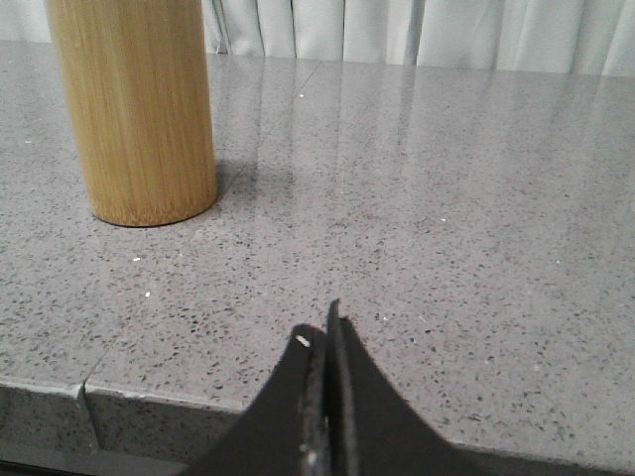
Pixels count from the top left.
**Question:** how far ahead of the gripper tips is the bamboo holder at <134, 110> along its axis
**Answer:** 168 mm or so.

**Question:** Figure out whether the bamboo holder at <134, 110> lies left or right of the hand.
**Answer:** I'd say left.

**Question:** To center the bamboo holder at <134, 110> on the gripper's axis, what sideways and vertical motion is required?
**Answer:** The gripper should go 100 mm to the left and 37 mm up.

